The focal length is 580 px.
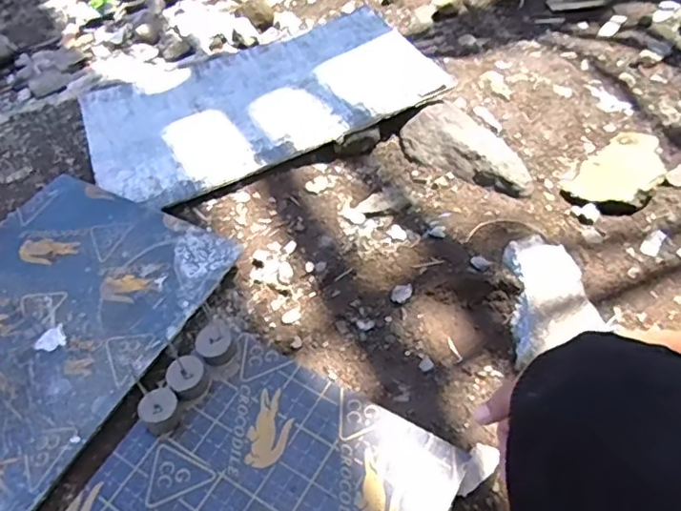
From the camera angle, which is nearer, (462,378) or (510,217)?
(462,378)

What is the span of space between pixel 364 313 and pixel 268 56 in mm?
718

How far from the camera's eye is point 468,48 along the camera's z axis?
4.733ft

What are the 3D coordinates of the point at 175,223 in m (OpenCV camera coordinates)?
(-0.291, -0.056, 1.021)

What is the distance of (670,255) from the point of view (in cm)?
103.5

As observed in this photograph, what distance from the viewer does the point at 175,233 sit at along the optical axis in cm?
101.4

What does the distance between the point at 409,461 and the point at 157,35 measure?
149.2 centimetres

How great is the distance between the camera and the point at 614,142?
1.146 metres

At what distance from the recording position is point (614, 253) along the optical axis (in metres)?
1.008

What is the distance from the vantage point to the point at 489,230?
0.999 m

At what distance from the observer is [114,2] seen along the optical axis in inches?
75.70

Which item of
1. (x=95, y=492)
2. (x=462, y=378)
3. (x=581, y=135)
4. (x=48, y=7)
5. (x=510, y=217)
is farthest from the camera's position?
(x=48, y=7)

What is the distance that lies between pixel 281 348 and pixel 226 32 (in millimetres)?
1041

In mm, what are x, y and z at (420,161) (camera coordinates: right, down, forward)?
(149, -176, 1088)

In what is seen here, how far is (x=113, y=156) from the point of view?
117.1 cm

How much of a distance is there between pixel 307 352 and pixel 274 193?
0.330 meters

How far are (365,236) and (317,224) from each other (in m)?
0.095

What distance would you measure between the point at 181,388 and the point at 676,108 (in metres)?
1.189

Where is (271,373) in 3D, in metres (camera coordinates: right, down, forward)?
(-0.099, 0.169, 0.835)

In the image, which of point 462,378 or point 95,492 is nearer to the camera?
point 95,492

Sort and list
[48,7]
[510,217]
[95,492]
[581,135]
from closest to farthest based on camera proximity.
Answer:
[95,492]
[510,217]
[581,135]
[48,7]

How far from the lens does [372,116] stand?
3.671 ft

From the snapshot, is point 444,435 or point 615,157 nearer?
point 444,435
